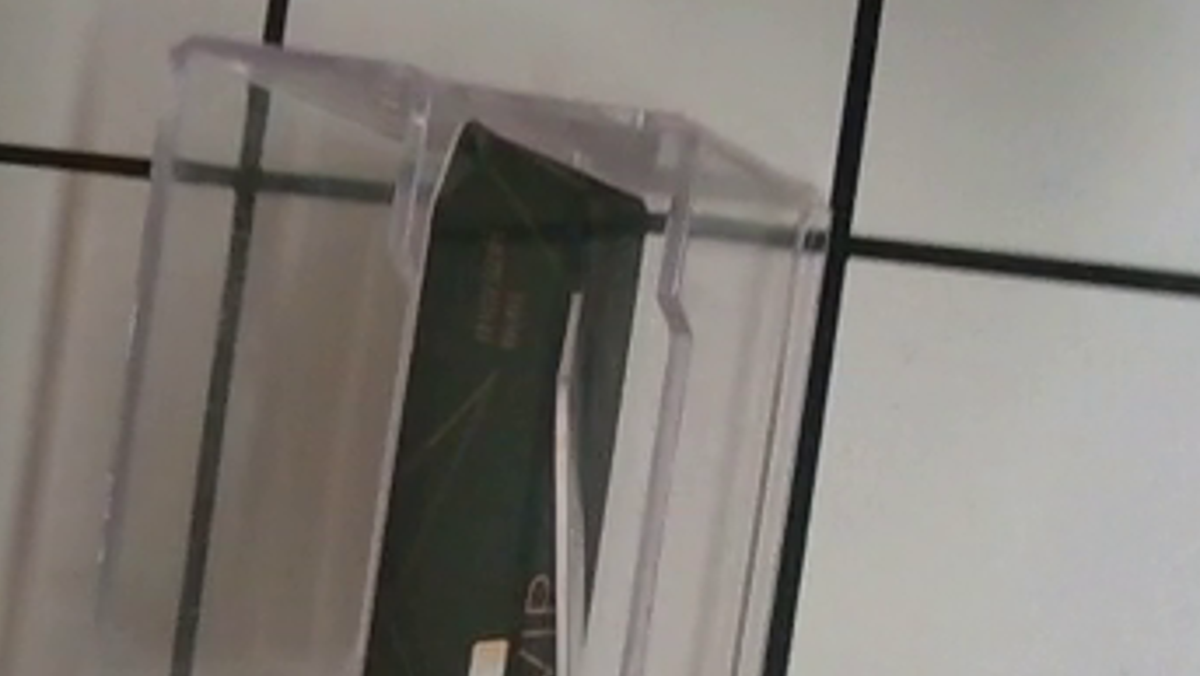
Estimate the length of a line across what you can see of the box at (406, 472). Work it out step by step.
True span ≈ 11.6 cm
Opposite edges: (122, 430), (783, 528)
Apparent span = sqrt((783 - 122)^2 + (528 - 430)^2) = 668 px
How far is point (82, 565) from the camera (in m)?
0.246
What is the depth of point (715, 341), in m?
0.224
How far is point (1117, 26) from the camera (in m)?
0.213
